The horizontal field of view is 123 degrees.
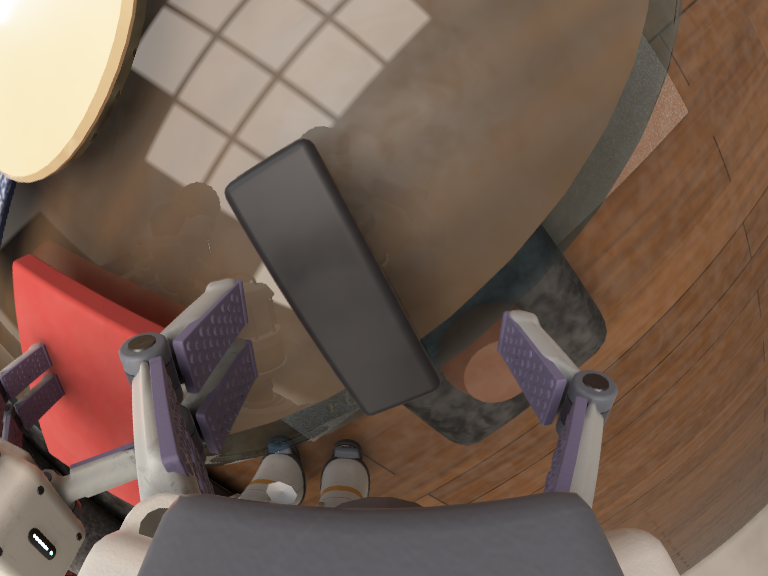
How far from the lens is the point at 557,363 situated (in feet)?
0.330

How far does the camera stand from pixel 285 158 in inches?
5.78

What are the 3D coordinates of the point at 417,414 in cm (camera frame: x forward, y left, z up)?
(67.1, -6.6, -24.7)

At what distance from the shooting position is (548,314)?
0.567 m

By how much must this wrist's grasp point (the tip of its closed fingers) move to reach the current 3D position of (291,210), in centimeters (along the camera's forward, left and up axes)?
(2.4, 3.8, 5.5)

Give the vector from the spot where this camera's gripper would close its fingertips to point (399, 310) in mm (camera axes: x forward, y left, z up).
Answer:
(45, -11, 9)

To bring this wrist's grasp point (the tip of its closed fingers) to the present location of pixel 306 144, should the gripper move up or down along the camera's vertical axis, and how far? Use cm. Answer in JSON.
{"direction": "up", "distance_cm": 8.3}

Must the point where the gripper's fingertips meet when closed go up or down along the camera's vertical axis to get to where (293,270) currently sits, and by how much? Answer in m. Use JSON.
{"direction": "up", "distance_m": 0.028}

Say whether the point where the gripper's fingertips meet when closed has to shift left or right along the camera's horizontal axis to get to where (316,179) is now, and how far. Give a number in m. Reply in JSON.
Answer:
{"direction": "left", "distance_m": 0.026}

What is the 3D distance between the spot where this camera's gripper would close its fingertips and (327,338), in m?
0.054

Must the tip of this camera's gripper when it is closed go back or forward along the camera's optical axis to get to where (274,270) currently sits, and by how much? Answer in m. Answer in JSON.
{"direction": "forward", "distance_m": 0.035}

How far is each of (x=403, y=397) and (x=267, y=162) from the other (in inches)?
5.51

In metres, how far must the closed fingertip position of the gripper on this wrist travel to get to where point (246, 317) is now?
0.051

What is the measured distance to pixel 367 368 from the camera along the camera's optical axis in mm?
186

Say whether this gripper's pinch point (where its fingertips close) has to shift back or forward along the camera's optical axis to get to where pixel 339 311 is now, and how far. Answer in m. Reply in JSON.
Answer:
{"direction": "forward", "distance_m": 0.042}

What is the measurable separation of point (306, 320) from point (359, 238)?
4.9cm

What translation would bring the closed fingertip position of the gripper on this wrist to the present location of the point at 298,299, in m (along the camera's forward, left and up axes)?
(0.040, 0.038, 0.015)

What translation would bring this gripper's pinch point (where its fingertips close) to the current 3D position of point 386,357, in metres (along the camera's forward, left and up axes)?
(0.052, -0.004, -0.016)

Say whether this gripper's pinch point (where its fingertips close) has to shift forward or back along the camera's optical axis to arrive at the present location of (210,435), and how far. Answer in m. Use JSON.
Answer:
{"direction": "back", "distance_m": 0.034}

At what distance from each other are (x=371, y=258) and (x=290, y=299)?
4.5 cm
